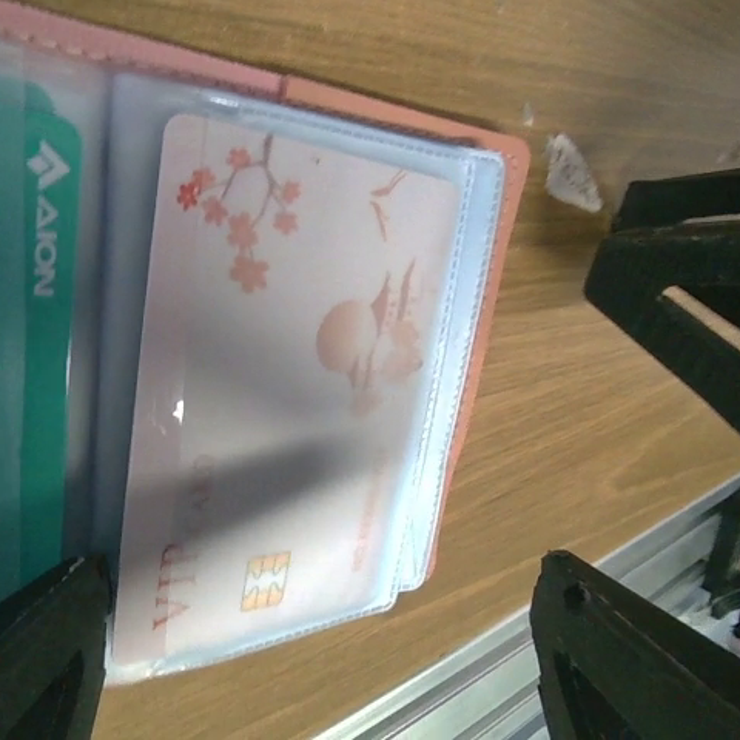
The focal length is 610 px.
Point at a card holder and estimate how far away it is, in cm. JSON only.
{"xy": [173, 278], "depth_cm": 8.5}
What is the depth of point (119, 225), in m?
0.08
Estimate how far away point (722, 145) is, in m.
0.18
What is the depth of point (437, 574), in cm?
16.4
